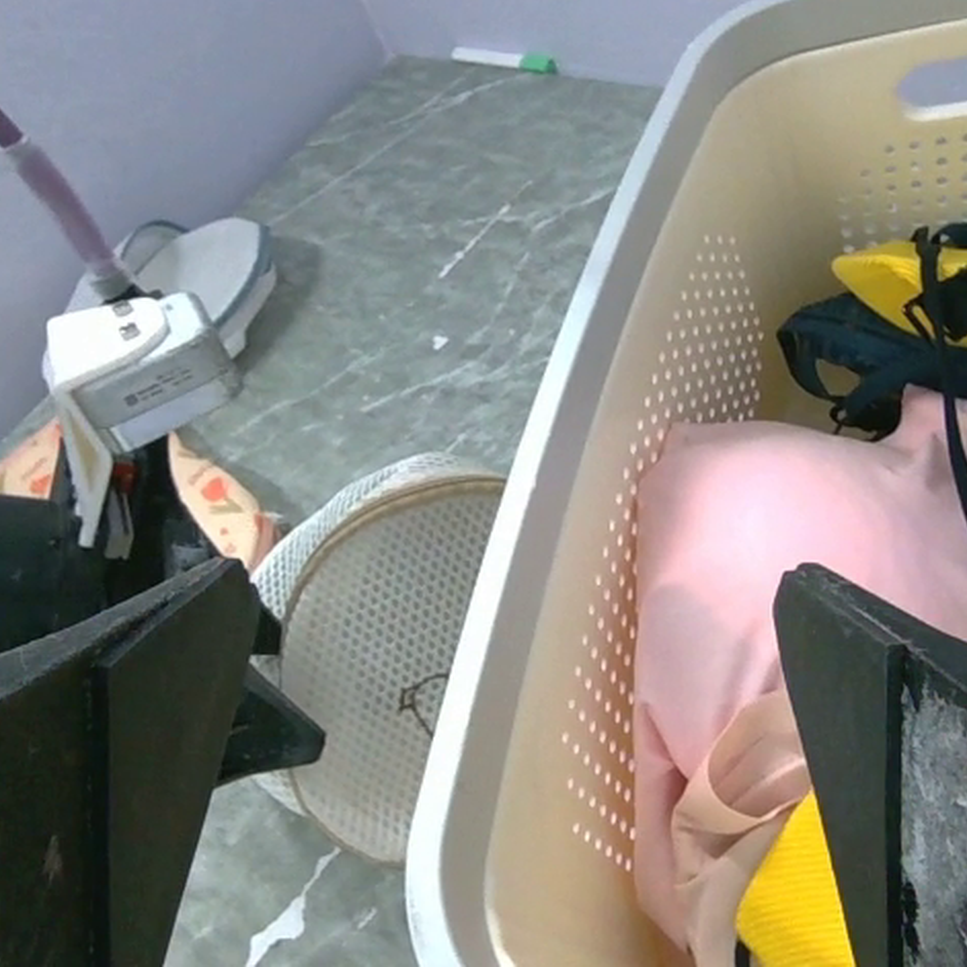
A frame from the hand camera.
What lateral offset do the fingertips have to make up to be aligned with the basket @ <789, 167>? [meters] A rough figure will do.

0.11m to the right.

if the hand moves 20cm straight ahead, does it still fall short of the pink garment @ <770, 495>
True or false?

False.

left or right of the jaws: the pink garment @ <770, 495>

Right.

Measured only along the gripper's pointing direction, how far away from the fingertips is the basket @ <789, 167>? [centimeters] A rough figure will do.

27cm.

